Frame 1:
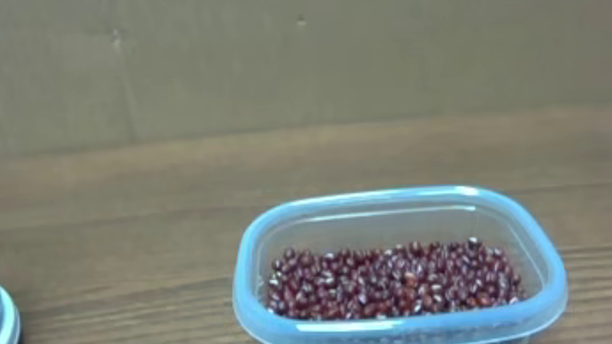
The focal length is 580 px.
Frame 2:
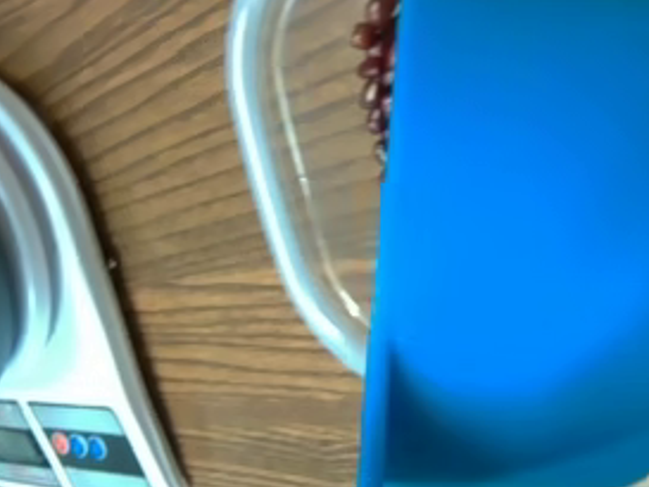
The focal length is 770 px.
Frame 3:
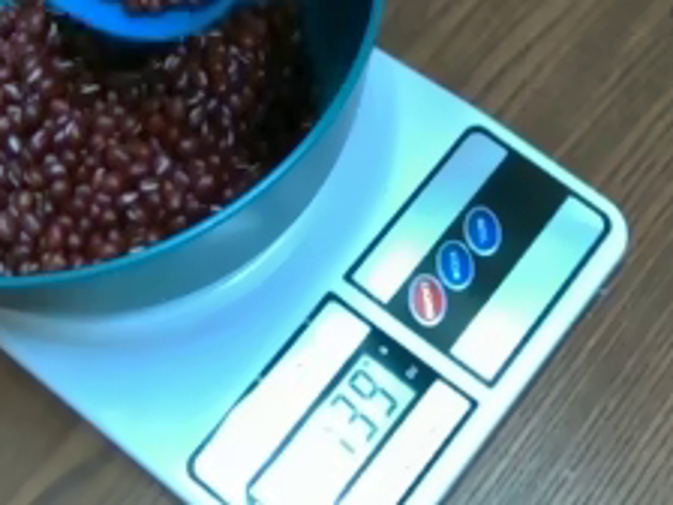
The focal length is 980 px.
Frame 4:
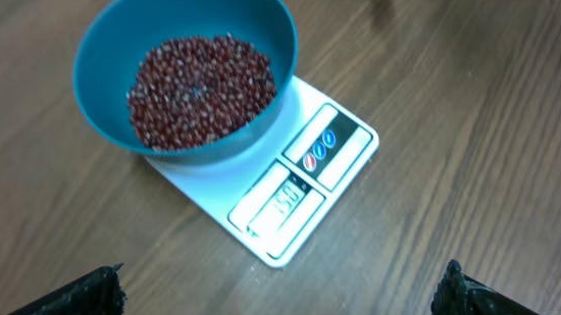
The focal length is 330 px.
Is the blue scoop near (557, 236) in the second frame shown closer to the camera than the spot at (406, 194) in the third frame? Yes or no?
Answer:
yes
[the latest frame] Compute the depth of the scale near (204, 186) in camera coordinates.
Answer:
28.6 cm
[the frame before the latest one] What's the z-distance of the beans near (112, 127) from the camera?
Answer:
28.2 cm
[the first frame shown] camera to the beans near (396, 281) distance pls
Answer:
31.8 cm
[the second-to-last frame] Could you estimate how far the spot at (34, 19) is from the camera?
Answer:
30.4 cm
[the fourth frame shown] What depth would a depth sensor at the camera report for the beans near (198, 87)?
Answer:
29.4 cm
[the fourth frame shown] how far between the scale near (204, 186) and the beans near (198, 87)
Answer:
8.7 cm
